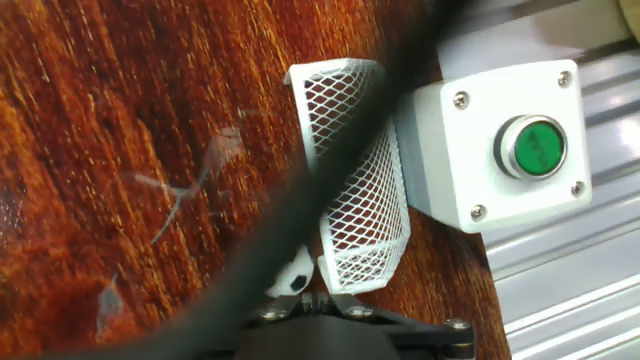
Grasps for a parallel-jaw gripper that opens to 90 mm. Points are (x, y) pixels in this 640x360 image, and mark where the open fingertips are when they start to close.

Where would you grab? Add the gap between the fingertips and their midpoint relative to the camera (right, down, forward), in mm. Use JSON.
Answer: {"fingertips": [[518, 202], [531, 92]], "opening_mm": 50, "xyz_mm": [92, -13, 206]}

